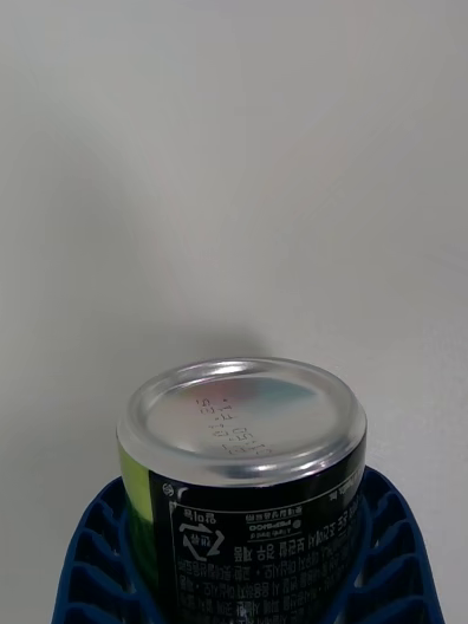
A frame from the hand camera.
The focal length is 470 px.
The range from the camera to the point at (x=383, y=340) is 5.9 in.
The range from the camera to the point at (x=450, y=569) is 5.5 in.
The range from the camera to the point at (x=239, y=43) is 6.5 in.
The range from the camera to the point at (x=225, y=229) is 6.2 in.
